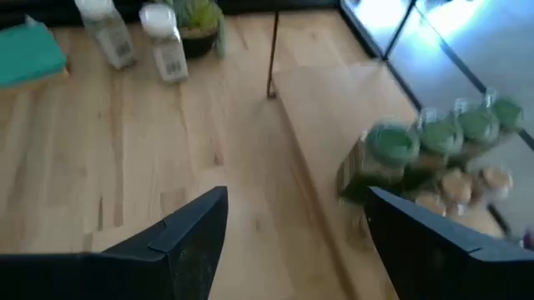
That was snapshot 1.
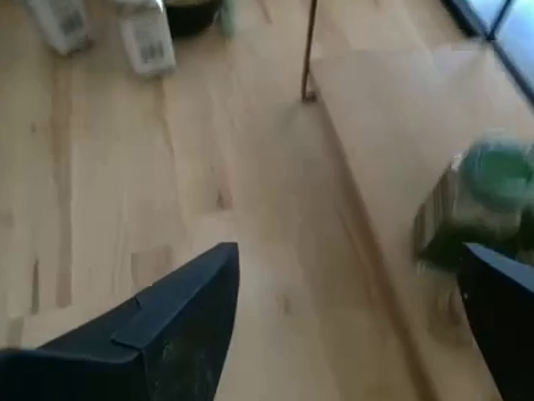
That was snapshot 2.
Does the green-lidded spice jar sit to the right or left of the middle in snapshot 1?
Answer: right
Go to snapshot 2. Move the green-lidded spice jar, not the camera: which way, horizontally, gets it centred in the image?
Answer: left
